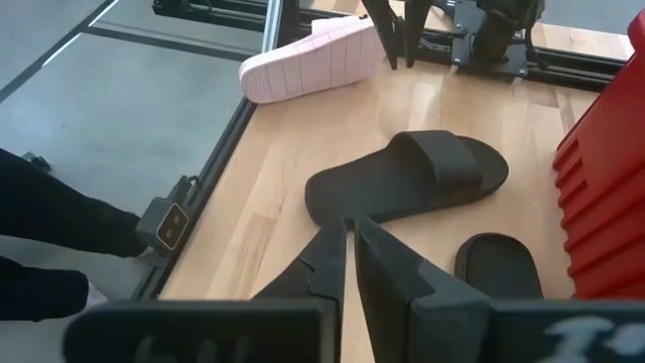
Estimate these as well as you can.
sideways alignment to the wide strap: 5.0 inches right
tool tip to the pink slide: 17.1 inches
